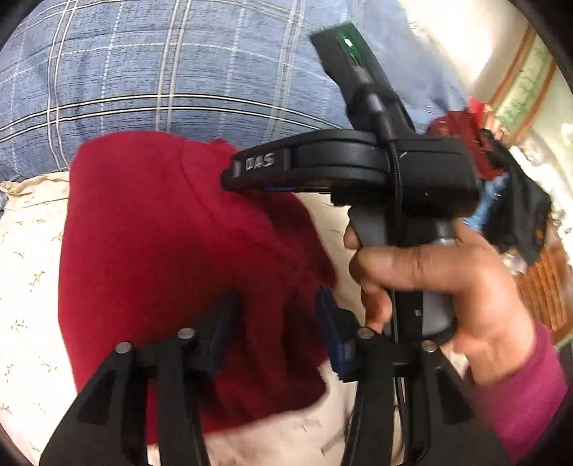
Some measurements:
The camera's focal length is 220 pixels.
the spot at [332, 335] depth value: 0.086 m
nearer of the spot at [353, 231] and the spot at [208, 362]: the spot at [208, 362]
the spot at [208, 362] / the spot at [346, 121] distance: 0.391 m
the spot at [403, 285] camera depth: 0.084 m
